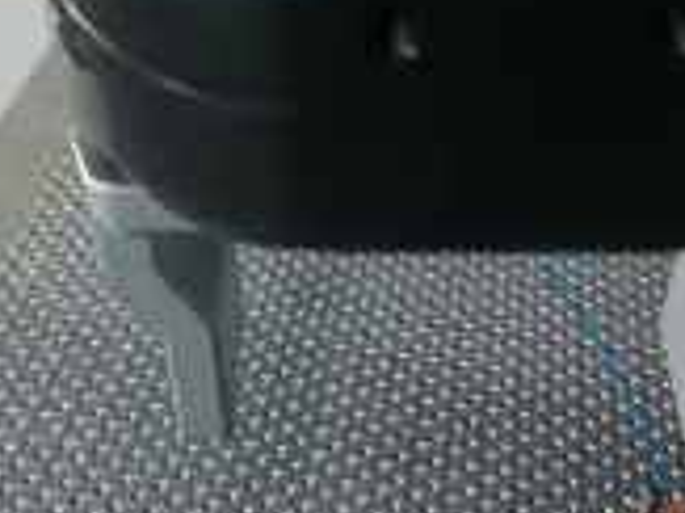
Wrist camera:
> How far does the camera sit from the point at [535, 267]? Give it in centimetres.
90.2 cm
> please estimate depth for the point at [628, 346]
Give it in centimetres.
83.5 cm
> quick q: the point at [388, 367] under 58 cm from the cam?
No
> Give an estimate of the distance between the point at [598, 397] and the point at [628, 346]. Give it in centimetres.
5.9 cm
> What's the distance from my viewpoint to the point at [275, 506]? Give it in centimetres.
69.6 cm
